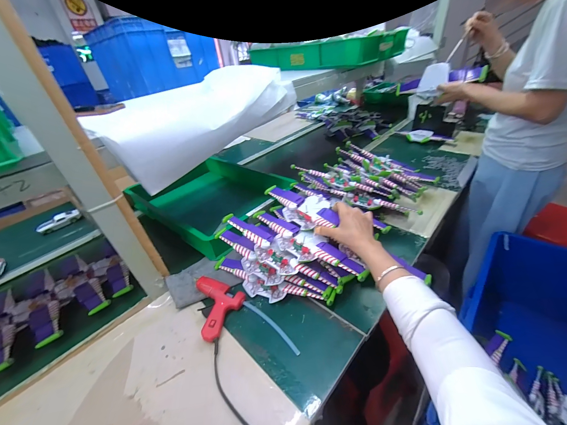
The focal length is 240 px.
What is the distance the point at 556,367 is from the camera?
70.1 cm

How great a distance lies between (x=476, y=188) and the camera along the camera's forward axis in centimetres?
88.1

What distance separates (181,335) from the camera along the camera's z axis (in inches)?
19.32

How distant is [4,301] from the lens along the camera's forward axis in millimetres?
606

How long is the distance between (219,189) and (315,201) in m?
0.50

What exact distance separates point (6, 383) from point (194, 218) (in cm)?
48.4

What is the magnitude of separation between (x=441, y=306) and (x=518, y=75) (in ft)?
2.51

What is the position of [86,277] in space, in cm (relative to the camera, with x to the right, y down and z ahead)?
(-51.5, 17.1, 63.9)

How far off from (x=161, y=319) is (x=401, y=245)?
60.1 centimetres

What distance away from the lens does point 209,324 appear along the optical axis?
0.48m

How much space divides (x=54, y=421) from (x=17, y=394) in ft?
0.35

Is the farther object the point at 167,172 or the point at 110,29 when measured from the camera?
the point at 110,29

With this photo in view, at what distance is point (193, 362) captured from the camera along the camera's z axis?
1.465 feet

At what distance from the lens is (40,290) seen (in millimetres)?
612

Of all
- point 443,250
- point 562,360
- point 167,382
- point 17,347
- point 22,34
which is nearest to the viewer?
point 22,34

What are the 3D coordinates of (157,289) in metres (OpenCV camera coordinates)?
(-0.291, 0.178, 0.560)

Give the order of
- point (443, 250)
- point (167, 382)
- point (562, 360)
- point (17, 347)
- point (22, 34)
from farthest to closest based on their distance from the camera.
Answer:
point (443, 250) > point (562, 360) > point (17, 347) > point (167, 382) > point (22, 34)

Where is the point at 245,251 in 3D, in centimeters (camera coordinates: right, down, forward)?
(-8.8, 9.0, 56.0)

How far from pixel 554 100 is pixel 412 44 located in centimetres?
72.1

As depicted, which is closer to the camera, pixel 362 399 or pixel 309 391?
pixel 309 391

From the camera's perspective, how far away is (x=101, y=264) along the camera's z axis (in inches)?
26.85

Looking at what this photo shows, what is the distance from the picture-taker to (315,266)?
534 millimetres

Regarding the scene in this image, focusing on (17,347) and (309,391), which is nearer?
(309,391)
